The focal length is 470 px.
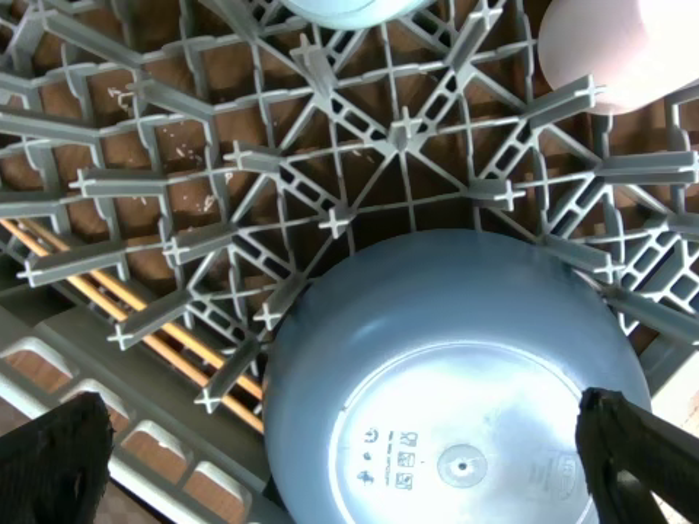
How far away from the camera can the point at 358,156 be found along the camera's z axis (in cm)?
28.2

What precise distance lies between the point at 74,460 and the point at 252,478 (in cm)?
20.7

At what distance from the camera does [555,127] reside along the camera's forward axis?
0.889ft

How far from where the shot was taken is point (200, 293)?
29.9cm

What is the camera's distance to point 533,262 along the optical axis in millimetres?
221

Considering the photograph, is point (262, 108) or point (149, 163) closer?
point (262, 108)

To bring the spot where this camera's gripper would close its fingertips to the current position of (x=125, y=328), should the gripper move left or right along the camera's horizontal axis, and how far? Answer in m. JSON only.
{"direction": "left", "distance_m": 0.110}

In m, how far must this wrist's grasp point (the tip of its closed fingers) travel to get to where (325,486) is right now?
0.136

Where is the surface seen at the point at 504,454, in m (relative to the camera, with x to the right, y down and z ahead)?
(0.068, 0.085, 0.209)

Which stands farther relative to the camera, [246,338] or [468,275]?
[246,338]

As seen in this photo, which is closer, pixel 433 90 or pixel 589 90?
pixel 589 90

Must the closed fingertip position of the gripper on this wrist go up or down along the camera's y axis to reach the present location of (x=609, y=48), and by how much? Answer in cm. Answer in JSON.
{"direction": "up", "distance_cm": 12.2}

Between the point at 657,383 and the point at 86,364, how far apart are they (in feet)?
1.091

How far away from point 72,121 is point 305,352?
0.633 ft

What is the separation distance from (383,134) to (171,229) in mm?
143

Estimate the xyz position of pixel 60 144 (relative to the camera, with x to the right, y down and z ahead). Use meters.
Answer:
(-0.188, -0.076, 0.298)

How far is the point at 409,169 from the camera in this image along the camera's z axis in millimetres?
281

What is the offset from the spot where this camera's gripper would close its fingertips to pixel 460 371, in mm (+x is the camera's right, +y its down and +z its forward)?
(50, 11, 104)

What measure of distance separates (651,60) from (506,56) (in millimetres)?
93

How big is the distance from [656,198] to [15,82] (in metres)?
0.385

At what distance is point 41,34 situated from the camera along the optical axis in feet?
0.932

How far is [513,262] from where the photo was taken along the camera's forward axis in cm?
21.6

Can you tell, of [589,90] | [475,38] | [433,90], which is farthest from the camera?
[433,90]

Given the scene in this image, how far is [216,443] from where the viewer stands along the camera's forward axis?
27.7 cm

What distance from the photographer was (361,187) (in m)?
0.285

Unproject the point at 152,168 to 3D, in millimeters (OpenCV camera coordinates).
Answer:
(-124, -59, 292)

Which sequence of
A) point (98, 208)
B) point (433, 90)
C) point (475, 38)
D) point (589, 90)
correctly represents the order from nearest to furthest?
point (589, 90), point (475, 38), point (433, 90), point (98, 208)
